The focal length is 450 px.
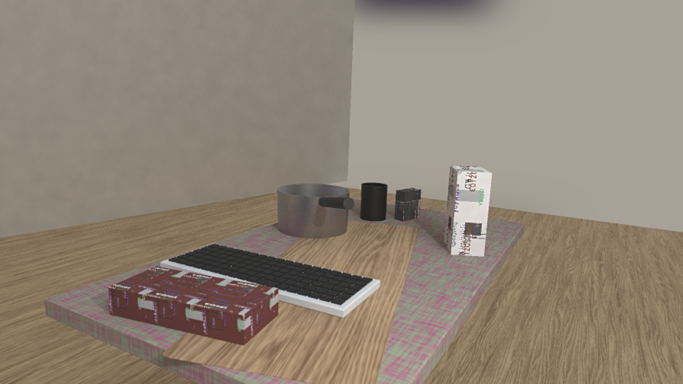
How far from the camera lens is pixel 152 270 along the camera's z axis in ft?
2.21

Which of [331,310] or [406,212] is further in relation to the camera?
[406,212]

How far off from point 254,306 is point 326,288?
0.502 ft

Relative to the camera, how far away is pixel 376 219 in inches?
46.54

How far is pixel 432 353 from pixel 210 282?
1.027 feet

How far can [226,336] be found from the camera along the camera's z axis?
55.6 cm

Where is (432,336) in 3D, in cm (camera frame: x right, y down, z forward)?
(11.8, 18.8, 59.1)

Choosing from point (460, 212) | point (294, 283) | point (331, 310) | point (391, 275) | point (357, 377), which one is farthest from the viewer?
point (460, 212)

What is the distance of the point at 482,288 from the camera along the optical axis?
2.614 feet

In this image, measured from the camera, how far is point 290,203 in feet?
3.29

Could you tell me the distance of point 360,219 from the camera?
1.19m

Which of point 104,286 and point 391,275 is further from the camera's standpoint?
point 391,275

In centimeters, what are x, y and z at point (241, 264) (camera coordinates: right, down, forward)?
(-17.2, 12.4, 78.1)

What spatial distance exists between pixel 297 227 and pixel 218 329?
0.46 m

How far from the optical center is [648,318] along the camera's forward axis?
7.917 feet

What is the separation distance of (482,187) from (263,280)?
46.8 cm

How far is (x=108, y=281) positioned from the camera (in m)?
0.73
